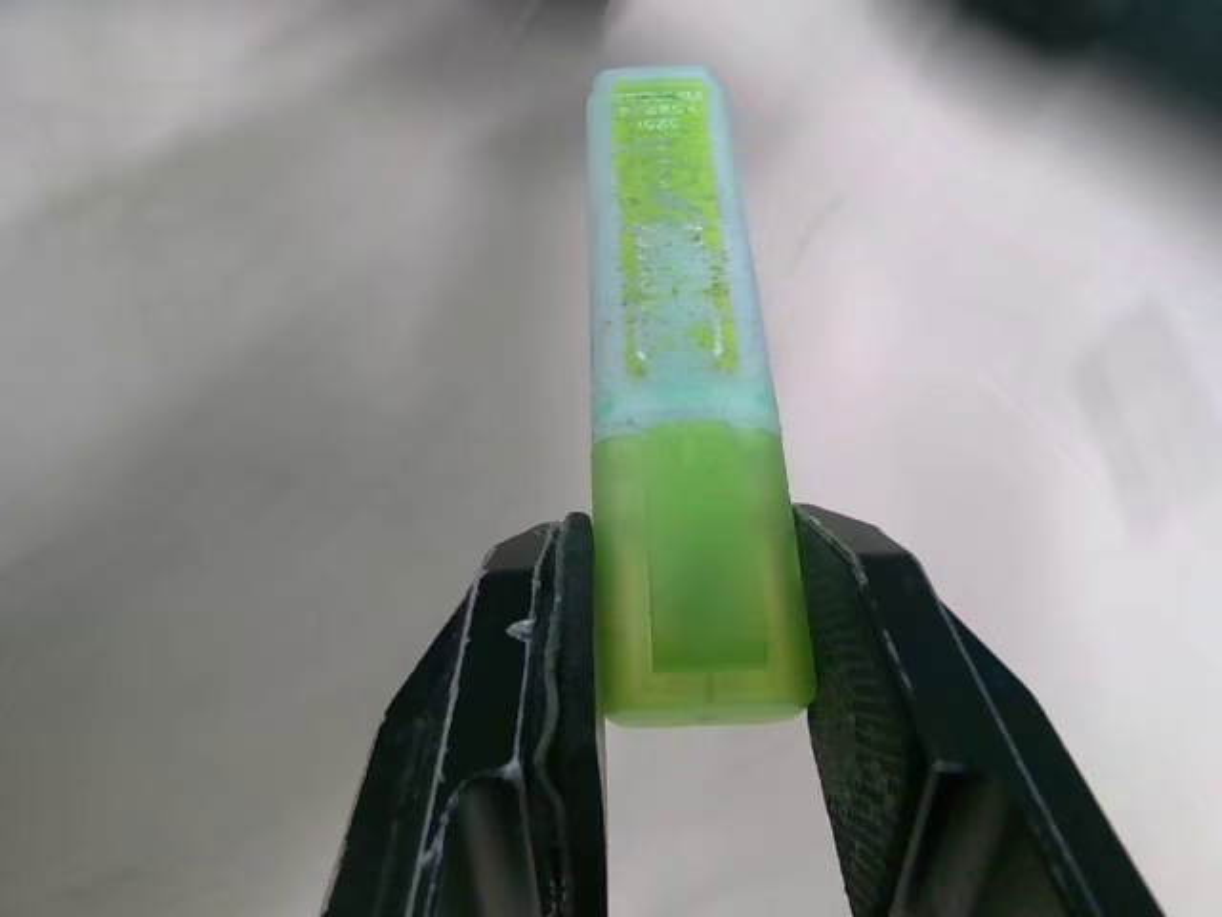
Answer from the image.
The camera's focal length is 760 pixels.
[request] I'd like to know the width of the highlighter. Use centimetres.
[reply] 2.3 cm.
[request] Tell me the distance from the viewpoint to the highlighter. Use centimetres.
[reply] 9.4 cm.
